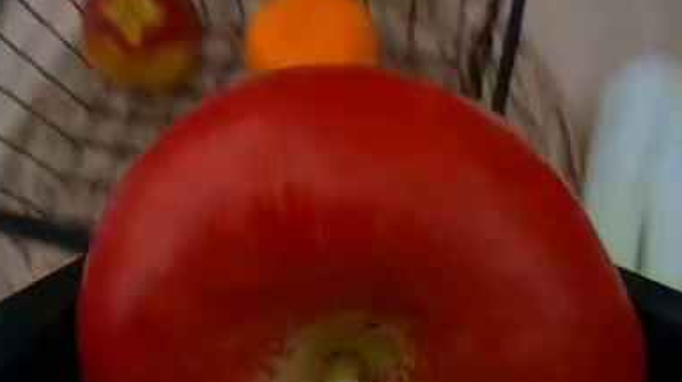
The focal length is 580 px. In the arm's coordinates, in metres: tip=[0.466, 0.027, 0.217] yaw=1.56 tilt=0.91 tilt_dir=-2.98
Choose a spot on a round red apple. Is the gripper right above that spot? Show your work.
Round red apple: at (358, 276)
Going straight down, the gripper lands at: (344, 266)
Gap right in the picture ≈ 0.007 m
Gap up in the picture ≈ -0.018 m
Picture right, in the arm's axes = (cos(yaw), sin(yaw)) = (cos(1.56), sin(1.56)) = (0.011, 1.000)
Picture up, in the arm's axes = (-sin(yaw), cos(yaw)) = (-1.000, 0.011)
Move = gap right × picture right + gap up × picture up = 0.007 × (0.011, 1.000) + (-0.018) × (-1.000, 0.011) = (0.018, 0.007) m
Target = tip + move = (0.466, 0.027) + (0.018, 0.007) = (0.484, 0.034) m
Distance to move = √(0.018² + 0.007²) = 0.019 m
Lined up (within 0.02 m)? 0.019 < 0.02, so yes
